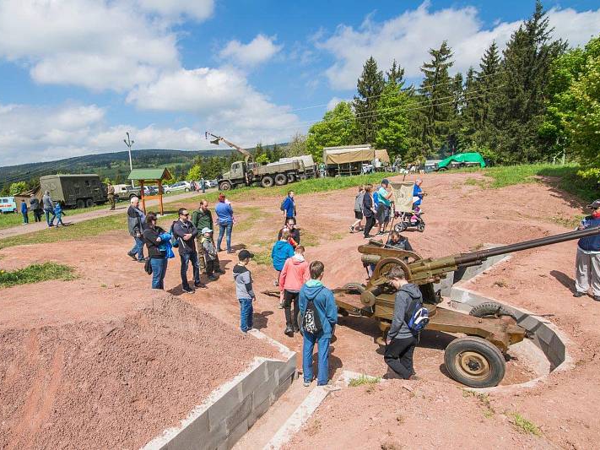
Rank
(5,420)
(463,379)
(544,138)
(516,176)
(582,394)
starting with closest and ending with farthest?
1. (5,420)
2. (582,394)
3. (463,379)
4. (516,176)
5. (544,138)

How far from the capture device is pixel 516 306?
7.05 metres

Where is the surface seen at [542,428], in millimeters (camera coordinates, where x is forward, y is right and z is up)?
(3644, 2588, -2172)

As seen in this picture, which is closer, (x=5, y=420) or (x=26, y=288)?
(x=5, y=420)

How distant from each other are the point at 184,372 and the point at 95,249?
9444 millimetres

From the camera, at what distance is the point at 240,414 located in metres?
4.35

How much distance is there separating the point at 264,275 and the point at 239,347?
17.4 ft

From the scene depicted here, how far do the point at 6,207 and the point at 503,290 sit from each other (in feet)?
137

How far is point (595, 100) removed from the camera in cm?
1531

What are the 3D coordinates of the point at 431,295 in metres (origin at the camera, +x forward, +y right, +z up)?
(6.20, 2.37, -1.27)

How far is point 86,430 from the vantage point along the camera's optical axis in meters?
3.44

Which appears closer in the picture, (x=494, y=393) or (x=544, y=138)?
(x=494, y=393)

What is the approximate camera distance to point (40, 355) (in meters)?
3.91

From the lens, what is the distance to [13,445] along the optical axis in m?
3.23

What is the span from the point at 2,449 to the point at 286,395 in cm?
317

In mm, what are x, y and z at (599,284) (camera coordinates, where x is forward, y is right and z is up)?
(6815, 6028, -1205)

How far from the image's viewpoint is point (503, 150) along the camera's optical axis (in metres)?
32.9

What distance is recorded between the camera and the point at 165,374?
4.15 metres

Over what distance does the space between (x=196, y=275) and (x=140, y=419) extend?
5.11 metres

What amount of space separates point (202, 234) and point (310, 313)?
16.9 ft

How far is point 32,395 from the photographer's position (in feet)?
11.8

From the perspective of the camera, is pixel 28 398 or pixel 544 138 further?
pixel 544 138

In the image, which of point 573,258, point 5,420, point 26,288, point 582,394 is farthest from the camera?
point 573,258
